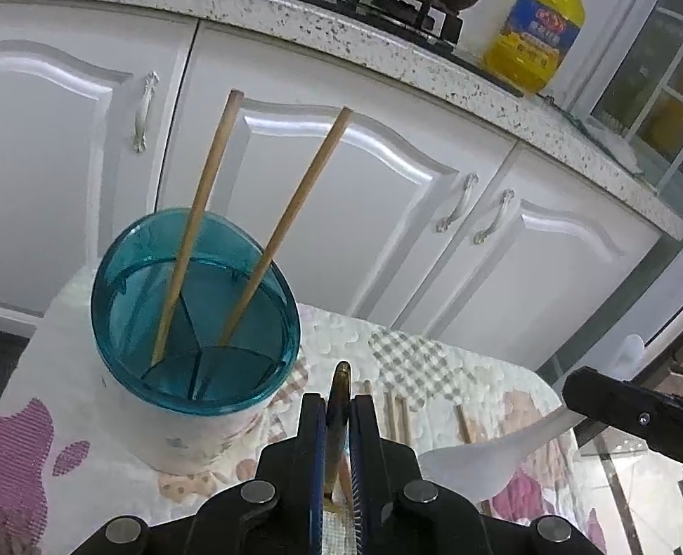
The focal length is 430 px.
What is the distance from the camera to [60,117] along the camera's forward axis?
44.1 centimetres

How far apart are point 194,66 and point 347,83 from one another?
7.06 inches

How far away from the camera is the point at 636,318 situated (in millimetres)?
761

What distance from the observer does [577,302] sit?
0.80 m

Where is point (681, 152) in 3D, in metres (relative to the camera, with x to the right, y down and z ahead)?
(0.751, -0.290, 0.711)

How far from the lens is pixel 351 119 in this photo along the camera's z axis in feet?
1.68

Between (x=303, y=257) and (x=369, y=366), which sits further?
(x=303, y=257)

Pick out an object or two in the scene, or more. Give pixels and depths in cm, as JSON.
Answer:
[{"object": "oil bottle", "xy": [539, 29], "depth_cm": 78.5}, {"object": "teal divided insert", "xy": [194, 309], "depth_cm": 27.1}, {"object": "thin gold-coloured utensil", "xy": [339, 401], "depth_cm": 11.4}]

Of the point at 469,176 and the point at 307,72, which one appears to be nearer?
the point at 307,72

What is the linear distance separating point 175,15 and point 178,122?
13.8 cm

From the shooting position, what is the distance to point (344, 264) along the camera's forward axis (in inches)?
26.39

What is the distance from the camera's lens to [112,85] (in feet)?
1.41

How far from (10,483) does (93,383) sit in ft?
0.34

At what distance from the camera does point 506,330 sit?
839 mm

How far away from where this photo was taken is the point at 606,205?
24.95 inches

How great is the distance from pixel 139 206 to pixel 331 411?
1.756 feet

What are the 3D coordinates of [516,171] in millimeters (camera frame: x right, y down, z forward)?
(252, -156, 581)

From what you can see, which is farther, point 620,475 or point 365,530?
point 620,475
